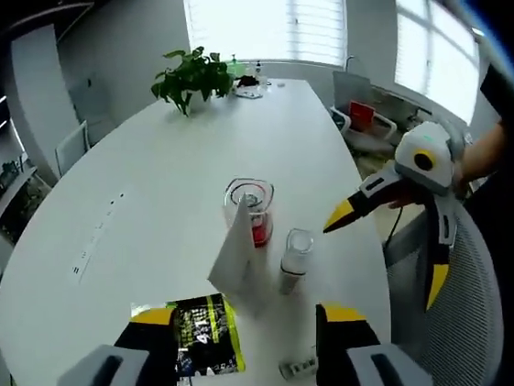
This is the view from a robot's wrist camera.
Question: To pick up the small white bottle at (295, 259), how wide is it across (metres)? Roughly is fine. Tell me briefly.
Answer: The width of the small white bottle at (295, 259) is 0.02m.

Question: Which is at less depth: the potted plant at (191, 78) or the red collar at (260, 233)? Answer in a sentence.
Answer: The nearer to the camera, of the potted plant at (191, 78) and the red collar at (260, 233), is the red collar.

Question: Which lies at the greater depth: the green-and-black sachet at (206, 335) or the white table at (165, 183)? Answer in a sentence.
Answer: Of the green-and-black sachet at (206, 335) and the white table at (165, 183), the one sitting further away is the white table.

